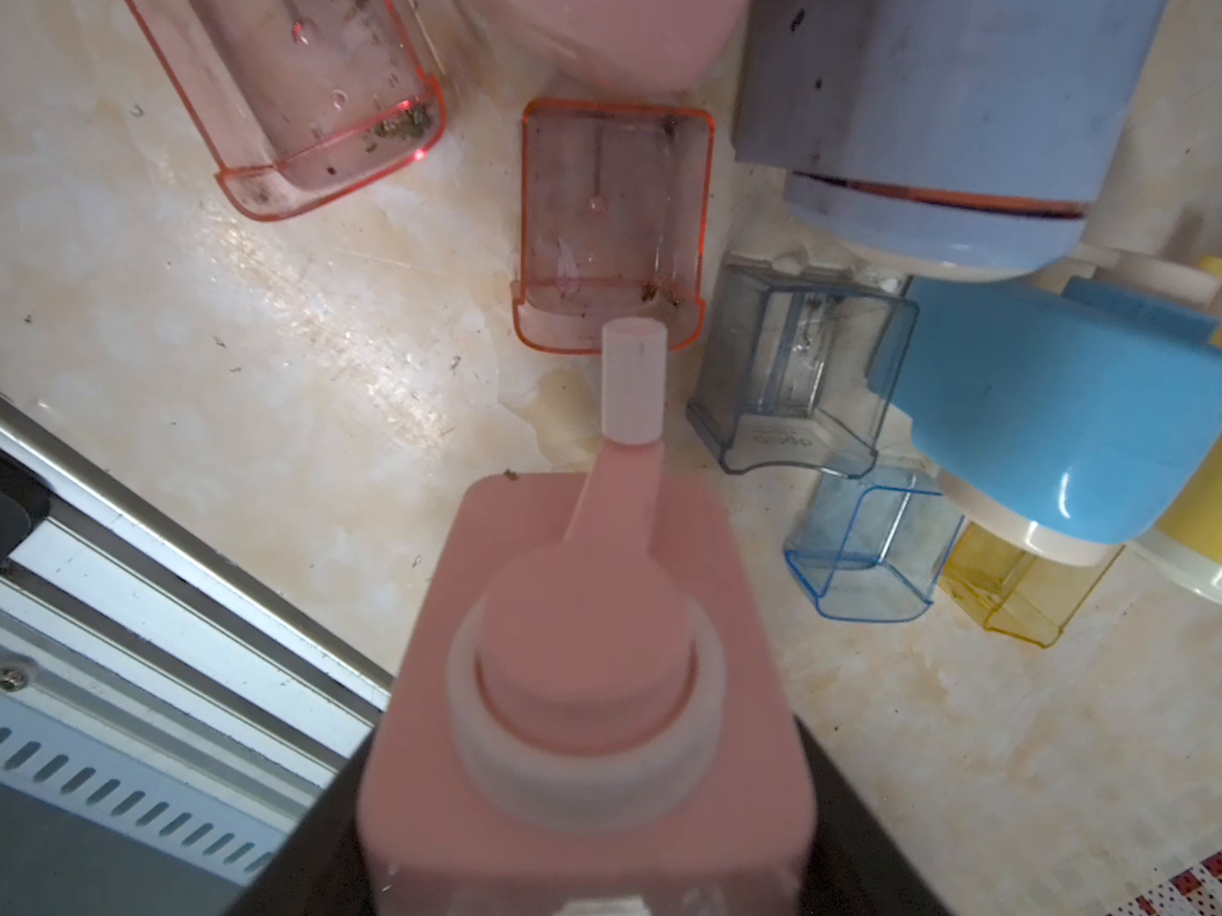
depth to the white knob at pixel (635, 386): 12.1 cm.
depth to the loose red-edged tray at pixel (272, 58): 15.6 cm.
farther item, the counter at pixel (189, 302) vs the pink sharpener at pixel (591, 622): The counter.
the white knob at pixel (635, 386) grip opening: 1.3 cm.
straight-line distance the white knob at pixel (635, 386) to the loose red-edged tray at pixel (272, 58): 12.9 cm.
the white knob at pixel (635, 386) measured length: 2.5 cm.
